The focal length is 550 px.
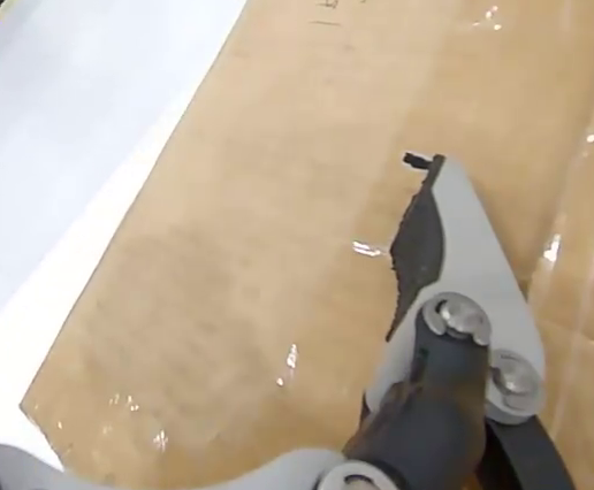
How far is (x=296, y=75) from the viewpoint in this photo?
0.167 metres

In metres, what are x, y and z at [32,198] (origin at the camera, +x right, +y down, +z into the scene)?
(-0.805, -0.126, 1.599)

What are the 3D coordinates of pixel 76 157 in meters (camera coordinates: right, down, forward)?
(-0.653, -0.253, 1.576)

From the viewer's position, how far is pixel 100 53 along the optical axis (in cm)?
173.4

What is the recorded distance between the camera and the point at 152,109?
1500 millimetres

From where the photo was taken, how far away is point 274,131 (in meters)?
0.163

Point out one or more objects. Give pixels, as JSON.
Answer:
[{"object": "box", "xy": [466, 36]}]

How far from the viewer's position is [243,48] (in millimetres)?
180

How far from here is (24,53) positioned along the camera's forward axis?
199.6cm

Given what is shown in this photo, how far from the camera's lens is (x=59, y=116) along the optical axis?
5.601 feet

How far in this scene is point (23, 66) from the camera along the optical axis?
1968 mm
